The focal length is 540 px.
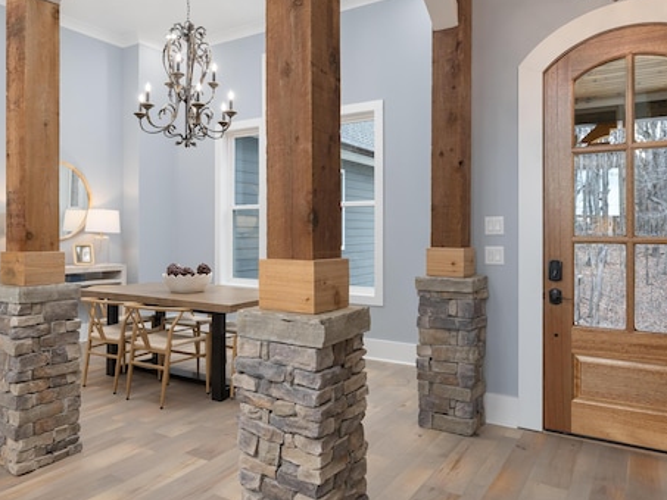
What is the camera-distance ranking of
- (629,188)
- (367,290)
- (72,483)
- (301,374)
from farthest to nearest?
(367,290) → (629,188) → (72,483) → (301,374)

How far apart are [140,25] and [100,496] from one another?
466 centimetres

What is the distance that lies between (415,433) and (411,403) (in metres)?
0.53

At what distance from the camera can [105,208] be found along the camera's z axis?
5.68 m

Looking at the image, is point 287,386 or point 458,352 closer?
point 287,386

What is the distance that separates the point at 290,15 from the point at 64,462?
8.02 ft

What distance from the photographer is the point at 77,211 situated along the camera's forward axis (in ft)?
17.5

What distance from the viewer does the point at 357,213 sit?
5.38 m

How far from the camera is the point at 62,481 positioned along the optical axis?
250 cm

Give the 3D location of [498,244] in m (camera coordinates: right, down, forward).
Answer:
(1.02, -0.03, 3.41)

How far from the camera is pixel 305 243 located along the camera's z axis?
1751 millimetres

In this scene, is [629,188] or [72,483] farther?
[629,188]

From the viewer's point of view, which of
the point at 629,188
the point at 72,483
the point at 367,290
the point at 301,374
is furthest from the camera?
the point at 367,290

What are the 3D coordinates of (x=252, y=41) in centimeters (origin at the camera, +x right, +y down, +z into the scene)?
(-87, -222, 559)

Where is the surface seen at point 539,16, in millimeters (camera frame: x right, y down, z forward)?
(1225, -1395, 3238)

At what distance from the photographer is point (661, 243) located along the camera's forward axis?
2986mm

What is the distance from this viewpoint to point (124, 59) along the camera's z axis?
585cm

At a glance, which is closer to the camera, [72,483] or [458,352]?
[72,483]

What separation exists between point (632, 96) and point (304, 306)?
2.40m

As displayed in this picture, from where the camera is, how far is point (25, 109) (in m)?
2.59

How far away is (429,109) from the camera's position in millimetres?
4668

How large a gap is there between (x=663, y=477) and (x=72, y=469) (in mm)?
2914

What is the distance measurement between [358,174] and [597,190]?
8.34 ft
